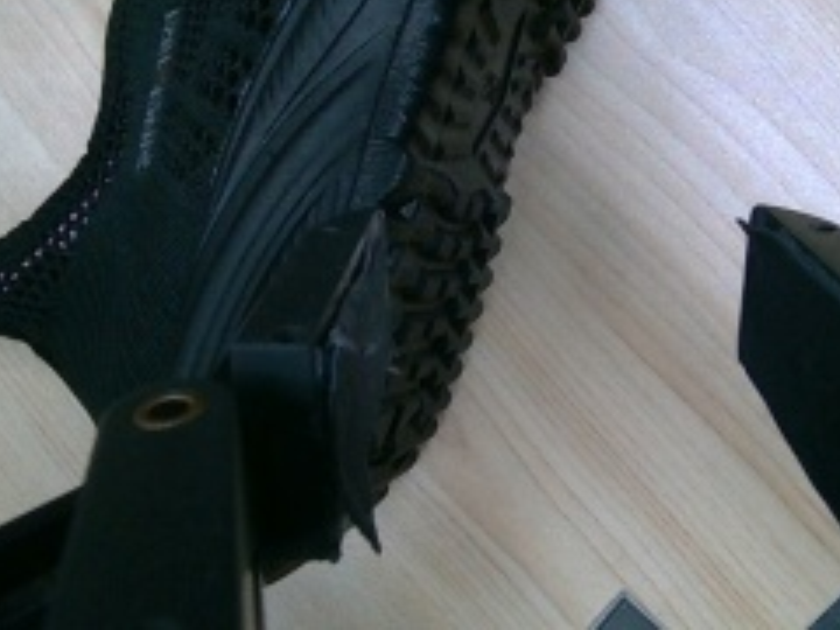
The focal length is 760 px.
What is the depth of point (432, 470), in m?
0.214
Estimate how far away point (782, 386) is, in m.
0.091
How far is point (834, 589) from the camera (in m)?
0.211
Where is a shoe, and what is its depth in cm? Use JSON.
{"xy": [351, 8], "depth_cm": 14.0}
